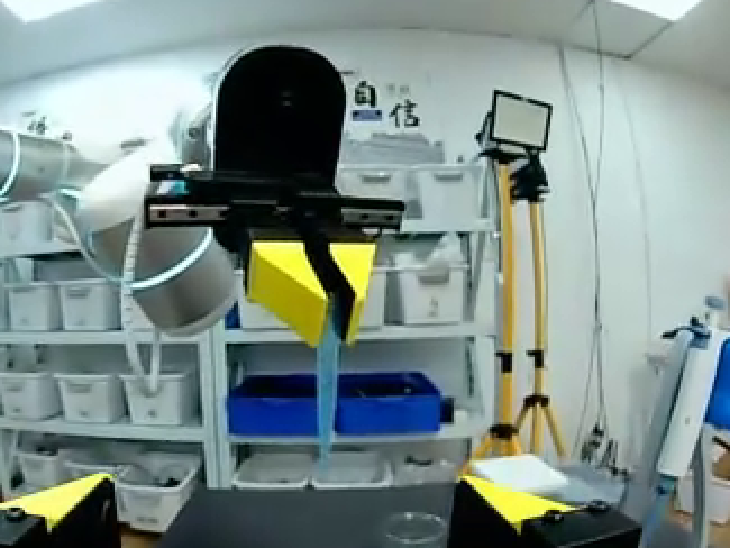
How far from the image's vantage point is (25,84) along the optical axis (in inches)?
92.18

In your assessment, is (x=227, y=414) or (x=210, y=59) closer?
(x=227, y=414)

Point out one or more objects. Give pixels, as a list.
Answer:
- test tube [324, 400]

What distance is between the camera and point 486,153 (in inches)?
69.32

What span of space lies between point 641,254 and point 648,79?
1.262 meters

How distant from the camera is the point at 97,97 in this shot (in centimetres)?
237.0

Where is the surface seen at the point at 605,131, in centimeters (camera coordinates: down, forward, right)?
(-90.2, 260.8, 152.6)

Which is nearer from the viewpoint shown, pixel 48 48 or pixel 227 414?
pixel 227 414

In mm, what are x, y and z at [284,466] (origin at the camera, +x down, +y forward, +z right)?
(871, 2007, -352)

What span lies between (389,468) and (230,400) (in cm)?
76.0

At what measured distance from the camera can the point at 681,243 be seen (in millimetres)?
2607

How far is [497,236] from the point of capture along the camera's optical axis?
1.849 meters

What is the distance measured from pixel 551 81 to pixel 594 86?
329mm

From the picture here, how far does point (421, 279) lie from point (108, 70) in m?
2.222

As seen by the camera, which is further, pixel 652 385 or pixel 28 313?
pixel 652 385

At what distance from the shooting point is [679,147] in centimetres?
266.4

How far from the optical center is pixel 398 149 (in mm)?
2466

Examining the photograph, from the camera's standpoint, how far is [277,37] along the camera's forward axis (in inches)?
98.14
